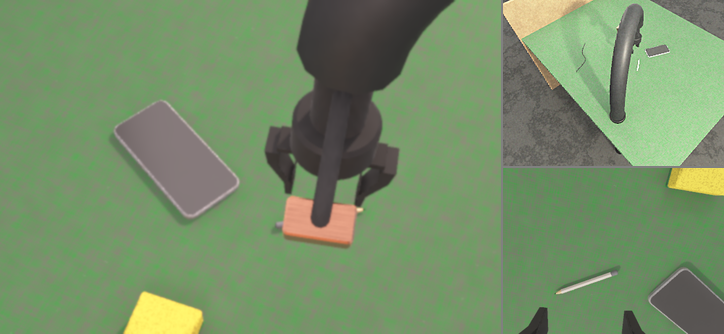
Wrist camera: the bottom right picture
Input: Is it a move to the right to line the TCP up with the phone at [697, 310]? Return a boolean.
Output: true
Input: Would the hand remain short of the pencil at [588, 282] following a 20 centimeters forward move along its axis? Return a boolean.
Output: false
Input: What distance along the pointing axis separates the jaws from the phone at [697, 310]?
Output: Around 0.117 meters to go.
